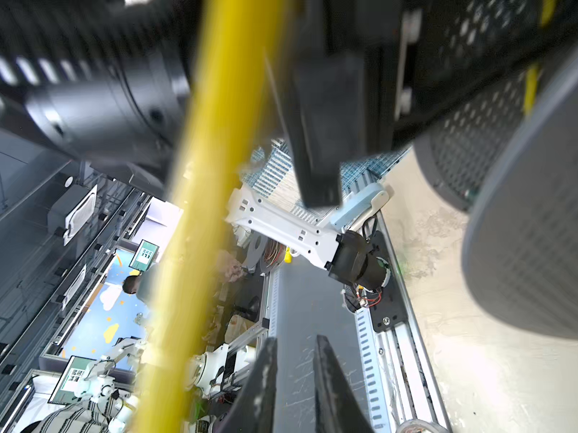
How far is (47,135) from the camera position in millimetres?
94

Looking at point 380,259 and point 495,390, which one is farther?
point 380,259

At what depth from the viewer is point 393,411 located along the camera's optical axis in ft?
1.229

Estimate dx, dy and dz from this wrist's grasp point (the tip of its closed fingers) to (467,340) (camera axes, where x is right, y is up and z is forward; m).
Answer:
(0.243, -0.110, 0.234)

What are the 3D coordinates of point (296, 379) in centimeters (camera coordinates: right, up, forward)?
(2.0, -36.8, 59.5)

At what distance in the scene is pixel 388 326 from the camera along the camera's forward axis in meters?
0.433

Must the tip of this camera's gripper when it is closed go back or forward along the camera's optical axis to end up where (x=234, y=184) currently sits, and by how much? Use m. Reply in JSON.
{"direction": "back", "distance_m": 0.030}

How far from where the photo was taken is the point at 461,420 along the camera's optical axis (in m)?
0.302

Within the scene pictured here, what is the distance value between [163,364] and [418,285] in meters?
0.450

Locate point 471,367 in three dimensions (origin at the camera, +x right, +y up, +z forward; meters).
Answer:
(0.239, -0.185, 0.313)

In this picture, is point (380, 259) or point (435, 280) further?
point (380, 259)

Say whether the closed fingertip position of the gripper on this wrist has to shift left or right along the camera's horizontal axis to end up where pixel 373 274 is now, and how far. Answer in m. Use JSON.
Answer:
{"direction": "right", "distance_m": 0.158}

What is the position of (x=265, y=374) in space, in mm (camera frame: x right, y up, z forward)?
(-7, -44, 74)

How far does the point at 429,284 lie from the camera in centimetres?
40.6

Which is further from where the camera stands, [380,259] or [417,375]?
[380,259]

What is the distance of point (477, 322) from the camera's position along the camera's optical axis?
327 mm

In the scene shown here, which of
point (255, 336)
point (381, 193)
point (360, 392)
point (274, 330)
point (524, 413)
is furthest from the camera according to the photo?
point (255, 336)

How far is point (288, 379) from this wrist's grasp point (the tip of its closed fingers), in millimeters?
624

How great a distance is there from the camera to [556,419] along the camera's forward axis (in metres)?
0.238

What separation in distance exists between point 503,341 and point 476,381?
0.193 feet

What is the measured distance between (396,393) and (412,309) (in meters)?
0.125

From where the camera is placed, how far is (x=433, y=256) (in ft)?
1.376

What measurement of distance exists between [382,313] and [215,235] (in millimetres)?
469

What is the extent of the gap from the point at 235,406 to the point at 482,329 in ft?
1.263

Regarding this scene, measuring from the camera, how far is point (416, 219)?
1.584 ft

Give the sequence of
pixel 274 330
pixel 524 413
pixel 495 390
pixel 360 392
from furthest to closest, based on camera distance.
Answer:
pixel 274 330
pixel 360 392
pixel 495 390
pixel 524 413
